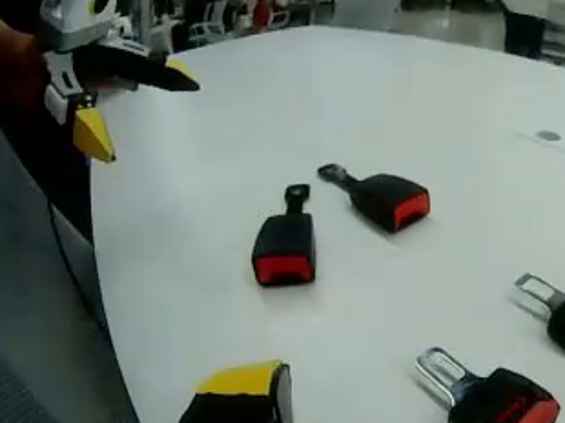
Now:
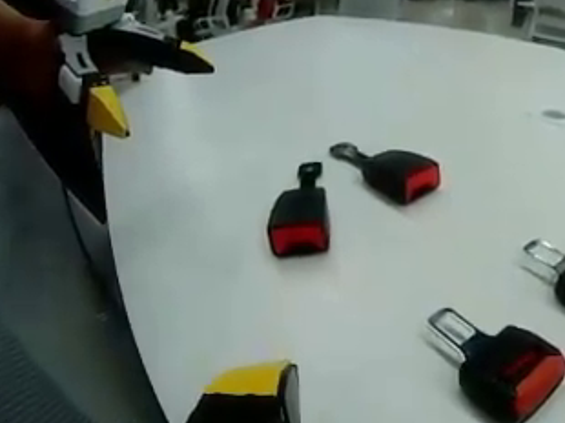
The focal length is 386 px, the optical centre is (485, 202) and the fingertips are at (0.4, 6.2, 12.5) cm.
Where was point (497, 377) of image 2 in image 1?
out of view
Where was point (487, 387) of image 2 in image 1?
out of view
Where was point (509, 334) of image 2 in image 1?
[499, 377]
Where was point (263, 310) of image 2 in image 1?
[247, 341]
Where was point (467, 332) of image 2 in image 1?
[457, 373]
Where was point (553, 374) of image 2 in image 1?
[543, 420]
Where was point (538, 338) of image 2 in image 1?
[529, 381]
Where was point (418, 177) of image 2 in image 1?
[407, 205]
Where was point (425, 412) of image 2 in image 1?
out of view
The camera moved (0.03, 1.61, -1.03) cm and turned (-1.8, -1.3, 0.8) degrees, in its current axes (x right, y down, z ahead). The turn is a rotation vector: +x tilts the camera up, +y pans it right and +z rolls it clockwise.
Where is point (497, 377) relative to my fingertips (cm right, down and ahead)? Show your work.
Same point in image 1: out of view, so can't triangulate
Depth: about 19.3 cm
Right of the camera: about 0.6 cm
Down from the camera: about 9.4 cm
Offset = (right, down, depth) - fingertips = (0.6, 9.4, 19.3) - (0.4, 6.2, 12.5) = (0.2, 3.2, 6.8) cm
If I closed now, would that point be between the fingertips? no
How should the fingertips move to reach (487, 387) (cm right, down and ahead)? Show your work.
Same point in image 1: out of view, so can't triangulate
Depth: about 19.2 cm
Right of the camera: about 0.1 cm
Down from the camera: about 10.0 cm
Offset = (right, down, depth) - fingertips = (0.1, 10.0, 19.2) - (0.4, 6.2, 12.5) = (-0.3, 3.8, 6.7) cm
If I closed now, would that point be between the fingertips? no
